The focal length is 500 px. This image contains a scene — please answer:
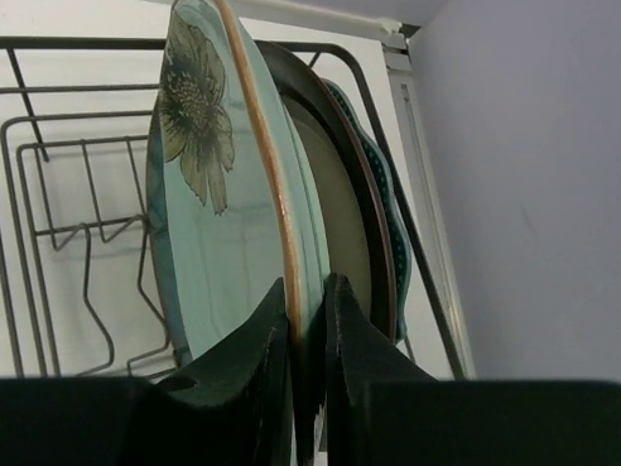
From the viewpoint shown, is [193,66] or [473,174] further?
[473,174]

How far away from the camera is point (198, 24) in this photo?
173 millimetres

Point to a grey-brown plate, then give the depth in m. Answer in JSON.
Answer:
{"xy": [336, 198], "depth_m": 0.200}

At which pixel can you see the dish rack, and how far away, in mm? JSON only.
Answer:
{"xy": [27, 167], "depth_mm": 354}

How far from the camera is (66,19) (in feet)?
1.30

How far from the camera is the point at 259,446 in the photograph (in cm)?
7.6

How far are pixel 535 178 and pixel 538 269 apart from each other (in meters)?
0.08

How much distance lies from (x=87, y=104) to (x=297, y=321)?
0.34 m

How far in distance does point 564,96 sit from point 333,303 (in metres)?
0.38

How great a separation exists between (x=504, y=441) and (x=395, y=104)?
1.752 ft

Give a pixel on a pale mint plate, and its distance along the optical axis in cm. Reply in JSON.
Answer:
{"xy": [222, 205], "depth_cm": 20.7}

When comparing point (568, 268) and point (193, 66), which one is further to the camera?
point (568, 268)

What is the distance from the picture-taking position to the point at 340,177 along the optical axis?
0.672 feet

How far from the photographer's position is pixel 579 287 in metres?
0.40

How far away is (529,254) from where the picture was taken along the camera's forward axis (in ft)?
1.47

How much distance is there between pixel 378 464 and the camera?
32mm

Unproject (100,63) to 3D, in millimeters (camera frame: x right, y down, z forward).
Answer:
(-167, -134, 397)

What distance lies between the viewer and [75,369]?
33.2cm

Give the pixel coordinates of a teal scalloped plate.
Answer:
(391, 210)

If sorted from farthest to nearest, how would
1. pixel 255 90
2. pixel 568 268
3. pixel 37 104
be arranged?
pixel 568 268 → pixel 37 104 → pixel 255 90

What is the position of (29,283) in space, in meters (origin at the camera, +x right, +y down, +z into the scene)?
(-0.184, 0.033, 0.334)
